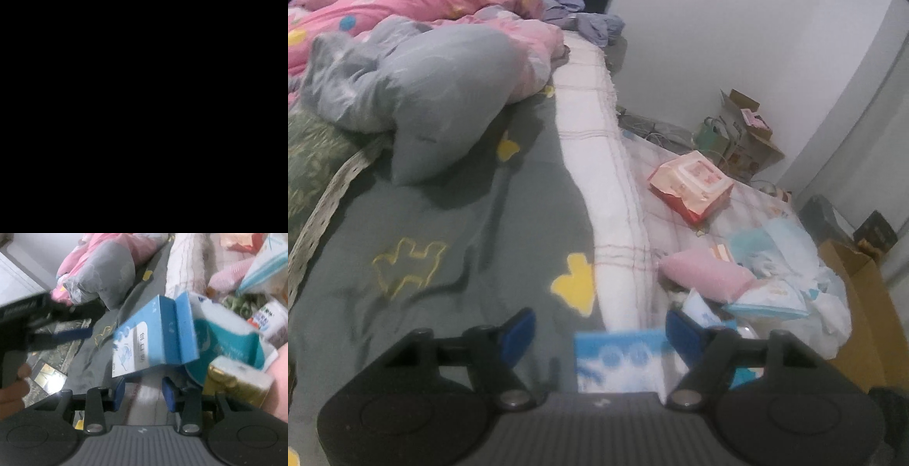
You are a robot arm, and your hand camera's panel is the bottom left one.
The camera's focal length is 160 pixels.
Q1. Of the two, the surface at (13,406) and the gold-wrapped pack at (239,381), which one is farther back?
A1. the surface at (13,406)

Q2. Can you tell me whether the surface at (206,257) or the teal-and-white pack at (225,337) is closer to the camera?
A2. the teal-and-white pack at (225,337)

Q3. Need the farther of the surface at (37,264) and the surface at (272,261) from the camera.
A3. the surface at (37,264)

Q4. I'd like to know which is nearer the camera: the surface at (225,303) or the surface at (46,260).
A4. the surface at (225,303)

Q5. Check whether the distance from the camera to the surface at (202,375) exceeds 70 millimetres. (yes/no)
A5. yes

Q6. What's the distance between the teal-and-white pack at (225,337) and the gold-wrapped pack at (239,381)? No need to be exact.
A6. 42 millimetres

